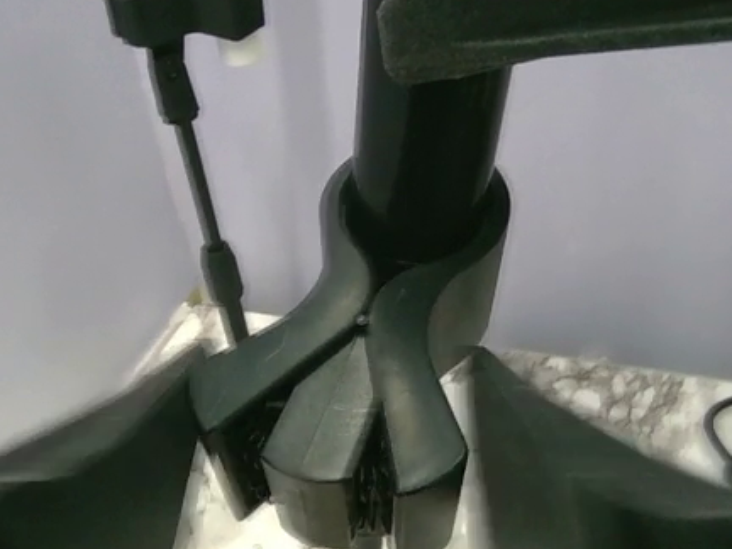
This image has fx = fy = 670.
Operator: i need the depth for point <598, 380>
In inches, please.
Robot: 20.7 in
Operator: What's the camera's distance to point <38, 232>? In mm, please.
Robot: 471 mm
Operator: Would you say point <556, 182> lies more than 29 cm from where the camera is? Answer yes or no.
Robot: yes
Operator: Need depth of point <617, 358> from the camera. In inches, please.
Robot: 22.1 in
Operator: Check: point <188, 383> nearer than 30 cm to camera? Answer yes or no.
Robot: yes
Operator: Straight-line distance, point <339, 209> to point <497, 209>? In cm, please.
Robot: 3.7 cm
